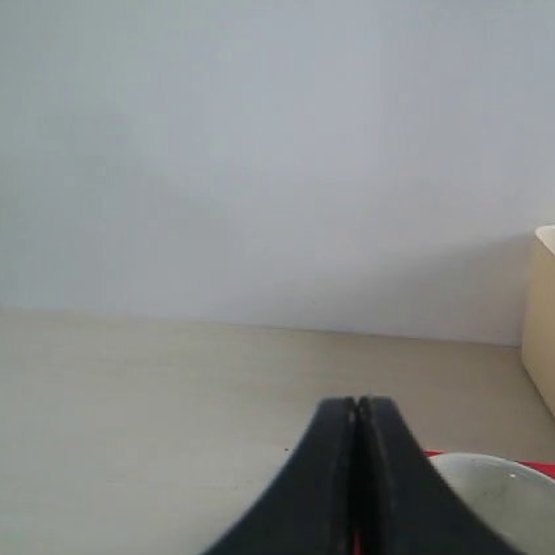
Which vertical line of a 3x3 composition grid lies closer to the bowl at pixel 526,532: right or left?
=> right
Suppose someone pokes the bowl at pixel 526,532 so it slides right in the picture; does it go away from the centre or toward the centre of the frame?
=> away from the centre
